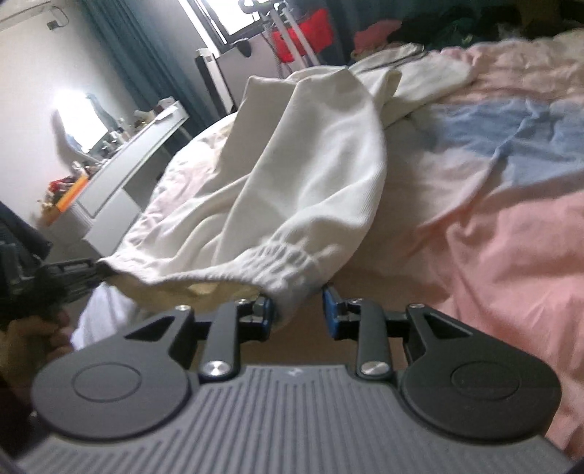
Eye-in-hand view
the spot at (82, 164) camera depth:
129.9 centimeters
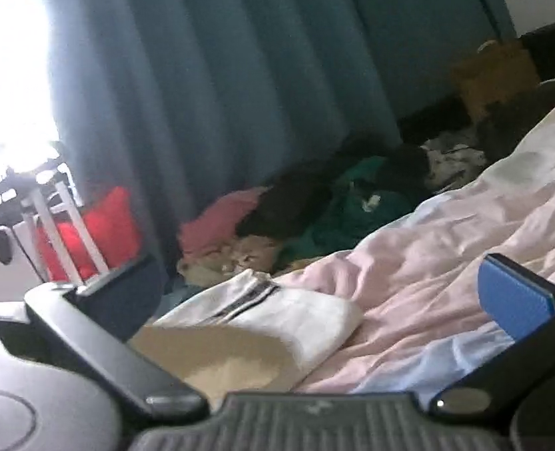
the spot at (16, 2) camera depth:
164.5 centimeters
